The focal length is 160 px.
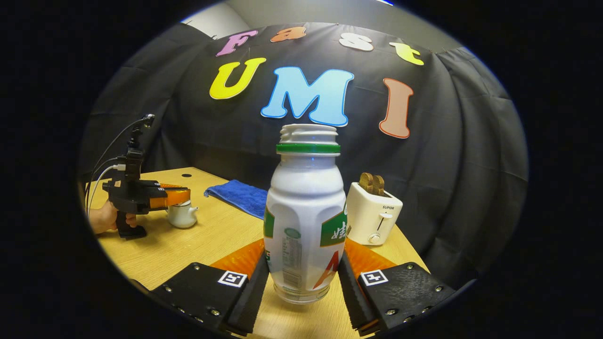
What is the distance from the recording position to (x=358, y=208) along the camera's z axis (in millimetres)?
363

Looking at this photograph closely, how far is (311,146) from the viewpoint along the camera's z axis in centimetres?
7.9

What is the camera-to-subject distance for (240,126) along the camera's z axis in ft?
1.906

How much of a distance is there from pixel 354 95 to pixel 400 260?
2.151ft

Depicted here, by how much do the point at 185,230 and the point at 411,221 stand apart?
82.3cm

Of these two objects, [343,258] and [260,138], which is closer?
[343,258]

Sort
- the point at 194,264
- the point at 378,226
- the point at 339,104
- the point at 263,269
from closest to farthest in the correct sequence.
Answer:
the point at 194,264
the point at 263,269
the point at 378,226
the point at 339,104

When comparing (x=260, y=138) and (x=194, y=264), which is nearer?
(x=194, y=264)

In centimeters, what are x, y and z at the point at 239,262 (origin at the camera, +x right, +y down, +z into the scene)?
(-4.8, 7.6, 8.6)

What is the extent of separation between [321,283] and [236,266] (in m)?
0.070

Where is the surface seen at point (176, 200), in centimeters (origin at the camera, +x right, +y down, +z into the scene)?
(-27.6, 6.9, 23.3)

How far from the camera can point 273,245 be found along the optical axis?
0.088m

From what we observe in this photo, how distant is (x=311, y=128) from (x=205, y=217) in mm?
418

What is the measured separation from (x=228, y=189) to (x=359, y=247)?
52.4 cm

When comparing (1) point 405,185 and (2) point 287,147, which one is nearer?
(2) point 287,147

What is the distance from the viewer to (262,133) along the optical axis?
0.569m

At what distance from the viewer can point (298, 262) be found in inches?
3.20

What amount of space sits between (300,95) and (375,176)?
0.430 m

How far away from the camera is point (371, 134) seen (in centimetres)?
51.4

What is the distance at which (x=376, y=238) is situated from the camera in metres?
0.330

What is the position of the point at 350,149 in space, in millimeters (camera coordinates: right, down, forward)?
(178, -98, 532)

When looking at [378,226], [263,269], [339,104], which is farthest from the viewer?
[339,104]

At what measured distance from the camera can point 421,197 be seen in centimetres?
49.4
